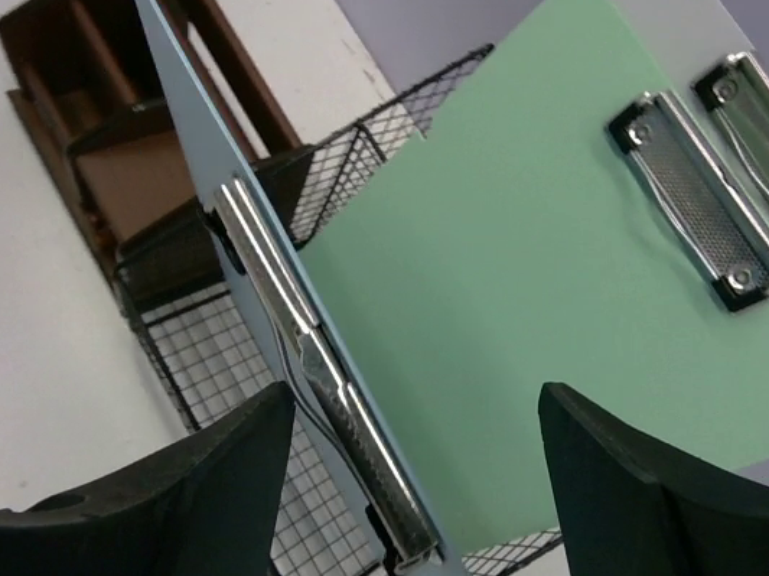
Is the clipboard at <673, 9> horizontally offset to the right of the gripper? Write 1 for yes and 0 for no. -> 1
In this wrist-camera image, is the clipboard at <673, 9> farther from the camera than the brown organizer at <90, 106> or closer to it? -> closer
Horizontally, relative to the clipboard at <673, 9>, is the brown organizer at <90, 106> left or right in the picture? -> left
